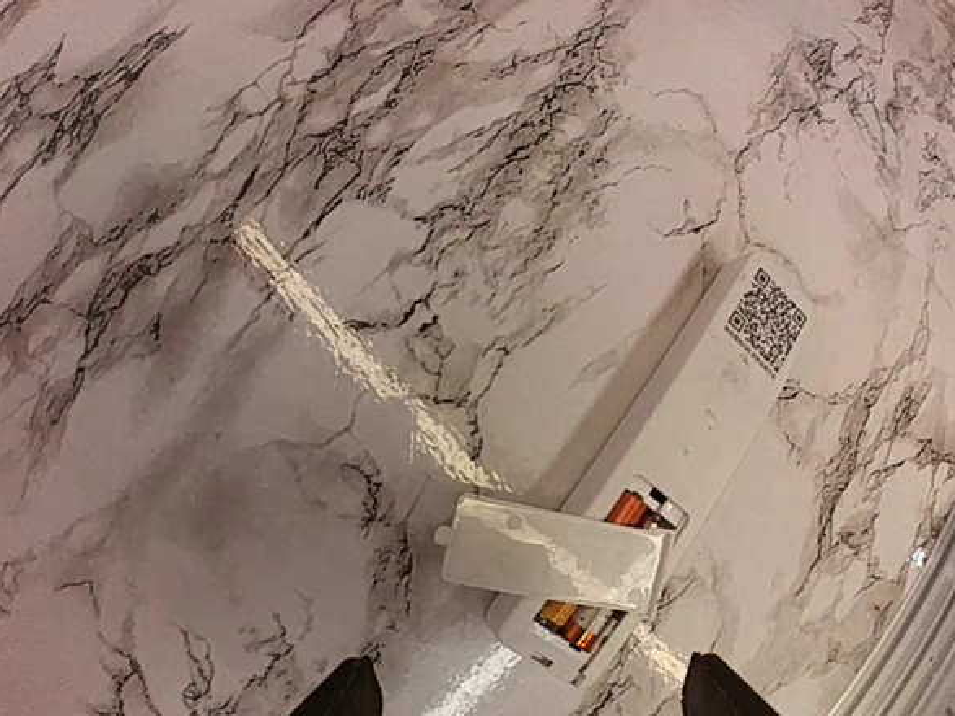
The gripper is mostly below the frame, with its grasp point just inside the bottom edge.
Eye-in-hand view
1. which way to nudge the arm for the QR label, left or right
Right, judging by the image.
2. Determine how far the end effector tips are from the copper battery @ (x=630, y=511). (in cm) A rough figure will do.
7 cm.
3. If the gripper moves 6.5 cm in the direction it points, is it still short of the QR label, or not? Answer yes or no.
yes
4. In the wrist-mounted camera's picture, how far above or below the tool's aim does the QR label appear? (in cm) A rough figure will do.
Offset is 4 cm up.
